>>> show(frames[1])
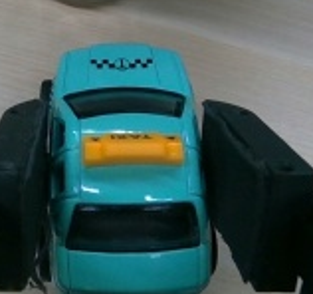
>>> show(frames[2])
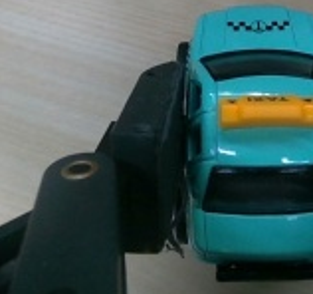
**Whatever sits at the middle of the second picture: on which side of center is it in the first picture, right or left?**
left

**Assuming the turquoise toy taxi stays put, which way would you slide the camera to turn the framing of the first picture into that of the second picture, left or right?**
left

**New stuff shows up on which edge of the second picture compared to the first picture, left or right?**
left

